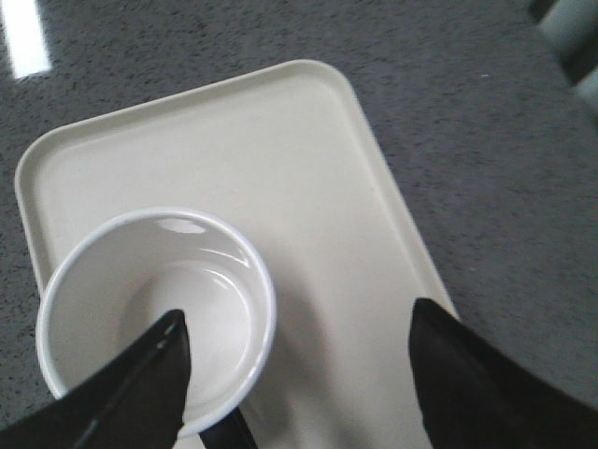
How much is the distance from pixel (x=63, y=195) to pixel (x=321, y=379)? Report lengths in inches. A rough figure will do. 8 inches
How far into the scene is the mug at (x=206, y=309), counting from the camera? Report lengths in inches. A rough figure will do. 11 inches
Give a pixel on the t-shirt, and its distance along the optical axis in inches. I can't see the t-shirt here.
